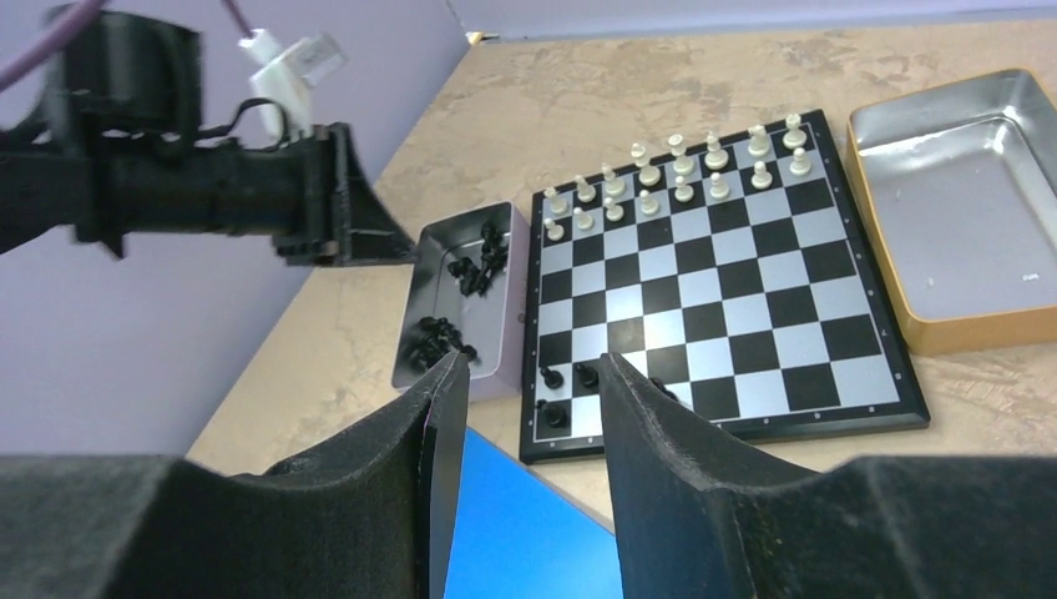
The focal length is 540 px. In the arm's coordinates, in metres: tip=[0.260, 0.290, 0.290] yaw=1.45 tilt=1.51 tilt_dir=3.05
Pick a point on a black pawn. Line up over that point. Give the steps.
Black pawn: pixel (552, 377)
Going straight down, the gripper lands at: (716, 542)
Offset right in the picture: about -0.105 m
Offset up in the picture: about 0.135 m
Picture right, in the arm's axes = (cos(yaw), sin(yaw)) = (cos(1.45), sin(1.45)) = (0.121, 0.993)
Picture up, in the arm's axes = (-sin(yaw), cos(yaw)) = (-0.993, 0.121)
Move = offset right * picture right + offset up * picture up = -0.105 * (0.121, 0.993) + 0.135 * (-0.993, 0.121) = (-0.147, -0.088) m
New position = tip + move = (0.260, 0.290) + (-0.147, -0.088) = (0.113, 0.202) m
Distance to move = sqrt((-0.147)^2 + (-0.088)^2) = 0.171 m
Lined up before moving (within 0.02 m)? 0.171 >= 0.02, so no
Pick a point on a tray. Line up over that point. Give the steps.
Tray: pixel (952, 146)
Going straight down, the gripper lands at: (716, 542)
Offset right in the picture: about 0.229 m
Offset up in the picture: about 0.265 m
Picture right, in the arm's axes = (cos(yaw), sin(yaw)) = (cos(1.45), sin(1.45)) = (0.121, 0.993)
Picture up, in the arm's axes = (-sin(yaw), cos(yaw)) = (-0.993, 0.121)
Move = offset right * picture right + offset up * picture up = 0.229 * (0.121, 0.993) + 0.265 * (-0.993, 0.121) = (-0.235, 0.259) m
New position = tip + move = (0.260, 0.290) + (-0.235, 0.259) = (0.025, 0.549) m
Distance to move = sqrt((-0.235)^2 + 0.259^2) = 0.350 m
Lined up before moving (within 0.02 m)? 0.350 >= 0.02, so no
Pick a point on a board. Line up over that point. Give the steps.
Board: pixel (724, 290)
Going straight down, the gripper lands at: (716, 542)
Offset right in the picture: about 0.040 m
Offset up in the picture: about 0.181 m
Picture right, in the arm's axes = (cos(yaw), sin(yaw)) = (cos(1.45), sin(1.45)) = (0.121, 0.993)
Picture up, in the arm's axes = (-sin(yaw), cos(yaw)) = (-0.993, 0.121)
Move = offset right * picture right + offset up * picture up = 0.040 * (0.121, 0.993) + 0.181 * (-0.993, 0.121) = (-0.175, 0.062) m
New position = tip + move = (0.260, 0.290) + (-0.175, 0.062) = (0.085, 0.352) m
Distance to move = sqrt((-0.175)^2 + 0.062^2) = 0.186 m
Lined up before moving (within 0.02 m)? 0.186 >= 0.02, so no
